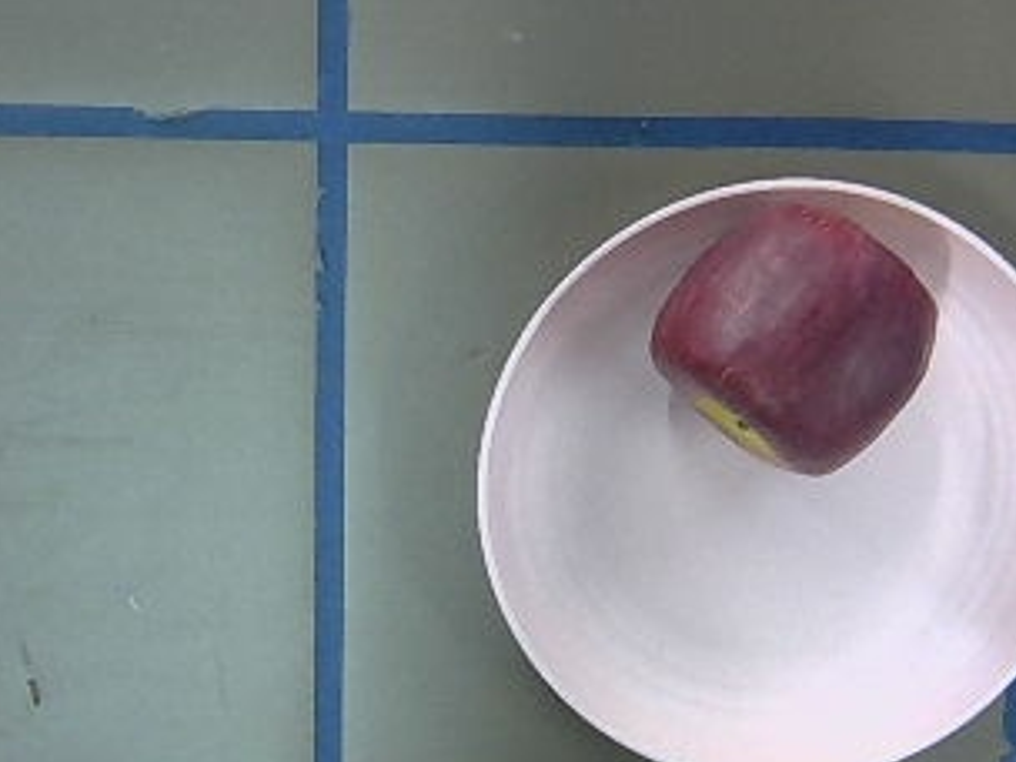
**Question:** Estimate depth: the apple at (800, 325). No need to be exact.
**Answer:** approx. 17 inches

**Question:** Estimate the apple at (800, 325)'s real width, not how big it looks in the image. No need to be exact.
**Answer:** approx. 3 inches

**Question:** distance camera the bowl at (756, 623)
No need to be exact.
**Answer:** approx. 21 inches

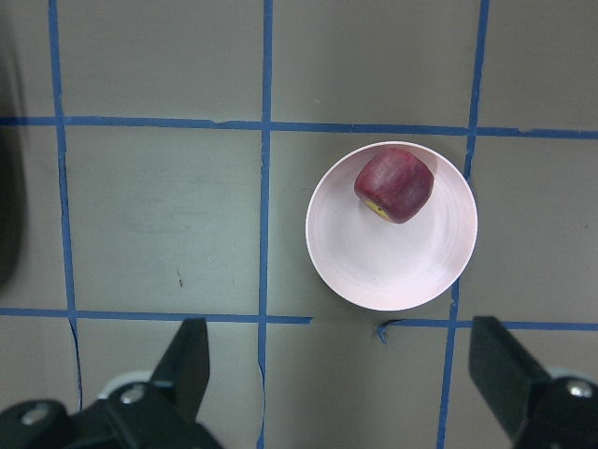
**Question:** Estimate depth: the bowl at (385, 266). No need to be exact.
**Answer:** approx. 21 inches

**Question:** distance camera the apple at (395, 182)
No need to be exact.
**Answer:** approx. 17 inches

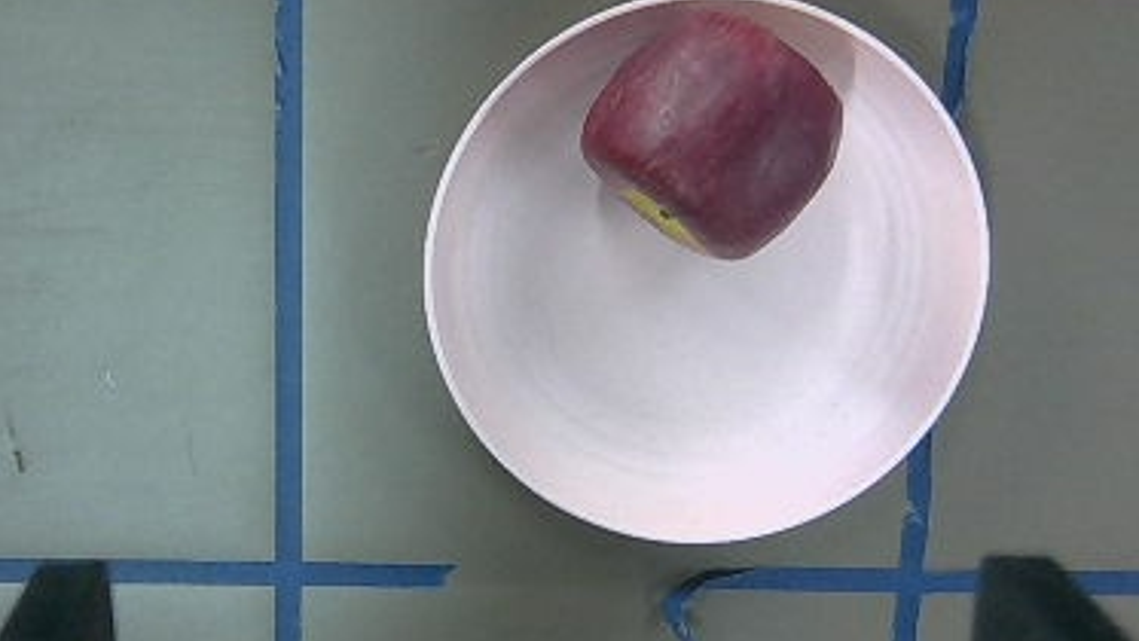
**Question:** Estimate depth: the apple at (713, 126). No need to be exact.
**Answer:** approx. 17 inches

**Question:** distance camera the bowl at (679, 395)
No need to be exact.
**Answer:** approx. 21 inches

